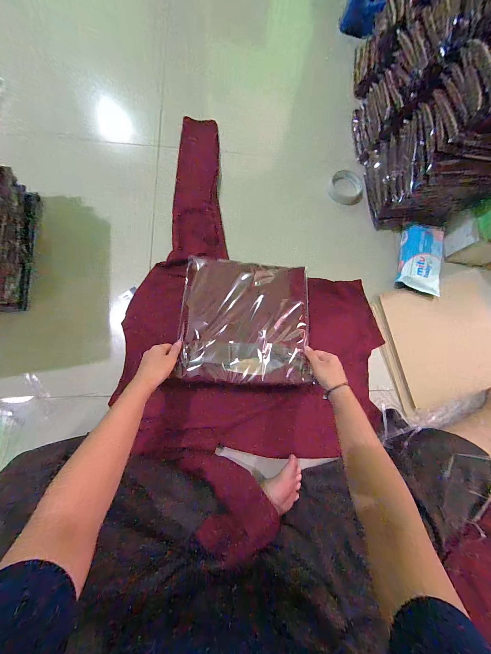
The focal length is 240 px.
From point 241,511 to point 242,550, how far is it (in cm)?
4.9

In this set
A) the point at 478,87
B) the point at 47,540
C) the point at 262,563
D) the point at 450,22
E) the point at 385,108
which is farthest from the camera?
the point at 385,108

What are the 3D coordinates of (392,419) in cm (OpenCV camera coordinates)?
(31.1, 19.6, 51.9)

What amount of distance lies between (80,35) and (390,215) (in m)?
1.198

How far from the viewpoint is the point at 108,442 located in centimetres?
31.3

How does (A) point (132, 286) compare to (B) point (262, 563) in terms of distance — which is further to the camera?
(A) point (132, 286)

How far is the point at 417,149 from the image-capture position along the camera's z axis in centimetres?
50.6

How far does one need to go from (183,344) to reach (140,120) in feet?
3.676

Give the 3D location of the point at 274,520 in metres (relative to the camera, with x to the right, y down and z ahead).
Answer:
(0.048, 0.320, 0.405)

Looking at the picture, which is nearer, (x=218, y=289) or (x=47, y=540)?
(x=47, y=540)

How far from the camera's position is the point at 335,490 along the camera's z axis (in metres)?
0.460

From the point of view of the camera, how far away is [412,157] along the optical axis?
0.516 metres

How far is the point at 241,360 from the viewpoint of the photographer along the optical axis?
460 millimetres

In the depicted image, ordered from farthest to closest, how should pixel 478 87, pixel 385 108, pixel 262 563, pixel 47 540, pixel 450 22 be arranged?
pixel 385 108 > pixel 450 22 > pixel 478 87 > pixel 262 563 > pixel 47 540

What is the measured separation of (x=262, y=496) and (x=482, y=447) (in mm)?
436

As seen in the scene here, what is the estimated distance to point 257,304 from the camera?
1.676ft

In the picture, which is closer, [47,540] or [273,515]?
[47,540]

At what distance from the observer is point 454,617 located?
21.4 cm

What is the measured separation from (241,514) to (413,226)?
0.735 metres

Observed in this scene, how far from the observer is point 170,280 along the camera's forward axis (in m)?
0.532

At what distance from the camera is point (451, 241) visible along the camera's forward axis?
0.598 m

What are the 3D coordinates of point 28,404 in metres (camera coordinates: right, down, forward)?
(-0.412, 0.146, 0.465)
